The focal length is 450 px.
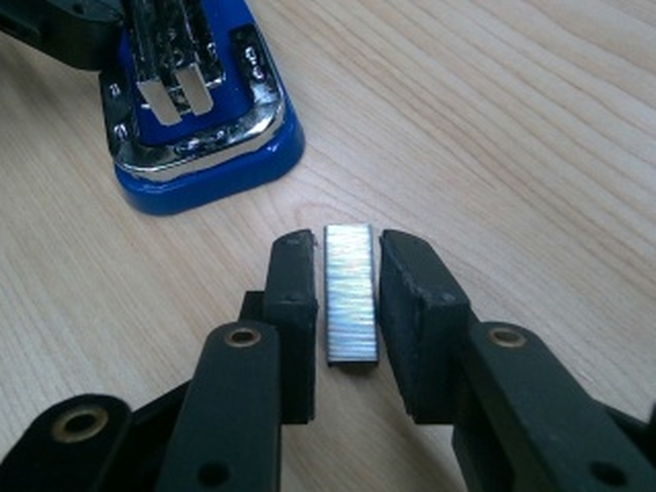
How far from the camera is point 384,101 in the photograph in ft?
0.480

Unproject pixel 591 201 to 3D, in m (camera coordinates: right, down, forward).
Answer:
(0.073, -0.012, 0.125)

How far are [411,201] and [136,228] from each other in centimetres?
8.2

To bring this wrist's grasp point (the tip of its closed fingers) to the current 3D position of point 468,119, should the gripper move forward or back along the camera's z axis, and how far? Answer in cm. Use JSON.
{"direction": "forward", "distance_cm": 2.8}

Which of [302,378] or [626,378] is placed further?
[626,378]

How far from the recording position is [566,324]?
0.364 ft

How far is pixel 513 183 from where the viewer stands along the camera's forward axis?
5.09 inches

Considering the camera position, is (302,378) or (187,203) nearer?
(302,378)

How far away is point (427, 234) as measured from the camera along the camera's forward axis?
0.408ft

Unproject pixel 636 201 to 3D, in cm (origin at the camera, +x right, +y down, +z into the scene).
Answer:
(8.4, -1.2, 12.4)

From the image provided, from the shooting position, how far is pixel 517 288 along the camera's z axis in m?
0.116

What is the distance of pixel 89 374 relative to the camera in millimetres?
114

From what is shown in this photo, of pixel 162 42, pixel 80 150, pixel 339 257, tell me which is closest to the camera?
pixel 339 257

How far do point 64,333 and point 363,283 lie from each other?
0.278ft

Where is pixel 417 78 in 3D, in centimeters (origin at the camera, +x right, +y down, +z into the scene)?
(3.0, -5.6, 15.0)

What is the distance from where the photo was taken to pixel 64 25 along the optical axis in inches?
4.99

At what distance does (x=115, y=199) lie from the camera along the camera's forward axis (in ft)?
0.451

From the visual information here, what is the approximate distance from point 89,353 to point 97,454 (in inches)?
3.02

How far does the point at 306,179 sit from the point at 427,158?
3.7 cm

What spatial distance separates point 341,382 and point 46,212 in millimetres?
107

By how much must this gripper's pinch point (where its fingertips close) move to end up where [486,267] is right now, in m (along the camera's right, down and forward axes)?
(0.037, -0.001, 0.006)

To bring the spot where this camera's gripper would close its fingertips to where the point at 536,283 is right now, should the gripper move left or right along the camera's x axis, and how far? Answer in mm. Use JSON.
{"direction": "right", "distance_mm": 48}

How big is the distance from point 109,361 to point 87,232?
1.66 inches

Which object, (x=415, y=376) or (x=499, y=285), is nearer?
(x=415, y=376)

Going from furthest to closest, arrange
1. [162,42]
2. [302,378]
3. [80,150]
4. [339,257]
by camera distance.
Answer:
[80,150], [162,42], [339,257], [302,378]

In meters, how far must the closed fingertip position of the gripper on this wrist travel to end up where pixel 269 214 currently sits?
0.033

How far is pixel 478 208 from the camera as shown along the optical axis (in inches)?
4.99
